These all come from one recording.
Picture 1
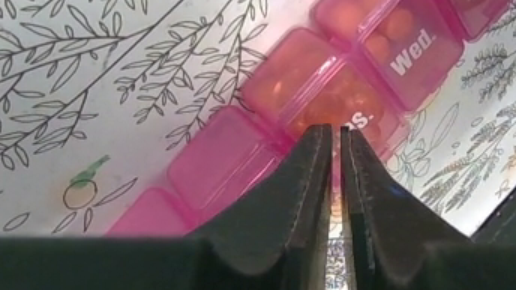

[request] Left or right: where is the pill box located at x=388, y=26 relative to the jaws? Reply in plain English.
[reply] To bring the tool in line with the pill box located at x=388, y=26, nudge it right.
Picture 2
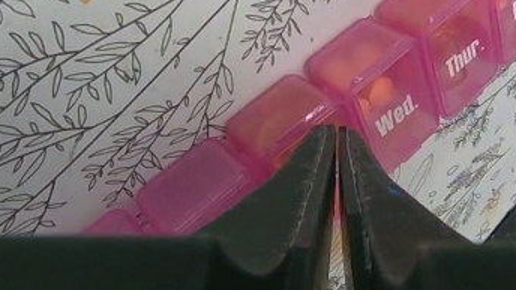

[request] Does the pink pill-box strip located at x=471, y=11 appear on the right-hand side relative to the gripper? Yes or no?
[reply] Yes
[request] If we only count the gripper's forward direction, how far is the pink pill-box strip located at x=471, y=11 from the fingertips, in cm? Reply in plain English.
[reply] The fingertips would come level with the pink pill-box strip located at x=471, y=11 after a forward move of 4.2 cm.
